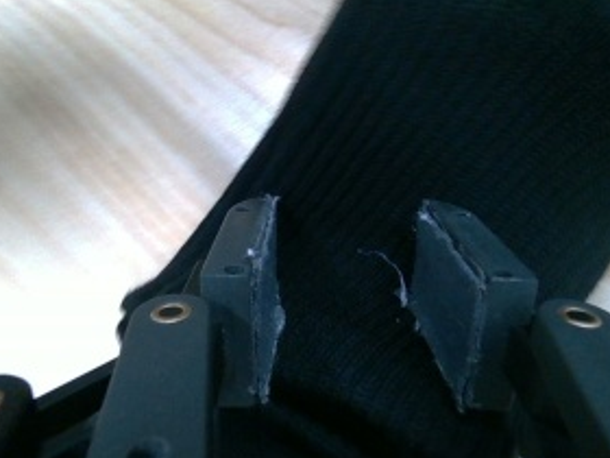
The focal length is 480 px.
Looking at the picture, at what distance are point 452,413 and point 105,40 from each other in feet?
0.521

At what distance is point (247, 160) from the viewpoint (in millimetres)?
124

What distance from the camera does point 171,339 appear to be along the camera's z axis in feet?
0.202

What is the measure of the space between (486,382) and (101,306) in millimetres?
92

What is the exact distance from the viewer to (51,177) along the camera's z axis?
5.46 inches

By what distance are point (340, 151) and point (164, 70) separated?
0.076 m

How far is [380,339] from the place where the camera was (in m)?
0.096

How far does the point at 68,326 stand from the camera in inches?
4.64

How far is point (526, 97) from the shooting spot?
4.44 inches

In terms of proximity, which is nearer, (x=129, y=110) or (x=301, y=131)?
(x=301, y=131)

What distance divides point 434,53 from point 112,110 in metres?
0.099

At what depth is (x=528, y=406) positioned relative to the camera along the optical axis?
0.063m

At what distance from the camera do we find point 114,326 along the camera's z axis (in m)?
0.117

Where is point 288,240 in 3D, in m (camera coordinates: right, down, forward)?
(-0.004, 0.003, 0.107)

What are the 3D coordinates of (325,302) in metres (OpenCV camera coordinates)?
(0.004, 0.015, 0.101)

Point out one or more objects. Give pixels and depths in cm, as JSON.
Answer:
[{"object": "ribbed sock", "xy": [502, 101], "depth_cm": 11.3}]

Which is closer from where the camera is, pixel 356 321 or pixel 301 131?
pixel 356 321

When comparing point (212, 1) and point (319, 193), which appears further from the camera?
point (212, 1)
